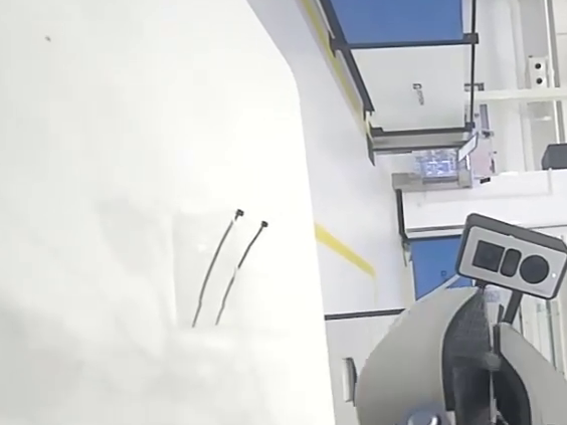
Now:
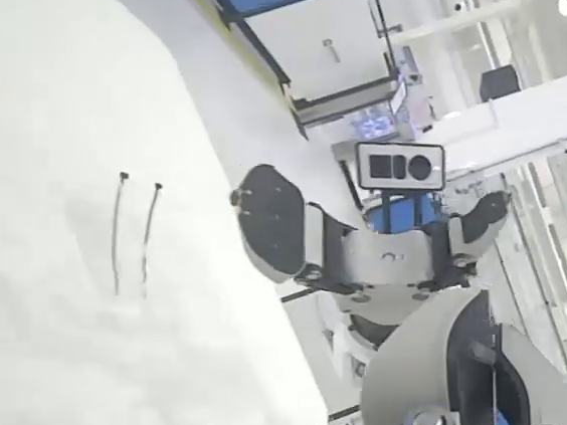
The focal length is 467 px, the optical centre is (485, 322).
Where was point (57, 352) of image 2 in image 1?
[131, 381]
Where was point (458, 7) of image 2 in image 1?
[539, 81]
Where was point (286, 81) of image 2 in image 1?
[369, 109]
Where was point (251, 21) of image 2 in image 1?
[356, 53]
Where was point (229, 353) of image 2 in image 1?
[271, 390]
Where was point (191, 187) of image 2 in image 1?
[277, 219]
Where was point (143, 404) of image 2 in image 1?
out of view
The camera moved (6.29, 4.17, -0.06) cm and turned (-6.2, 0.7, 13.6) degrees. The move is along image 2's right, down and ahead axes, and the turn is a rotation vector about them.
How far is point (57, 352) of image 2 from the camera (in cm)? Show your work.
Match in image 1: (131, 381)
Lens distortion: too large to triangulate
Depth by eye ≈ 31.0 cm
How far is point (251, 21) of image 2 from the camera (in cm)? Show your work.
Match in image 1: (356, 53)
Lens distortion: too large to triangulate
Depth by eye ≈ 272.6 cm
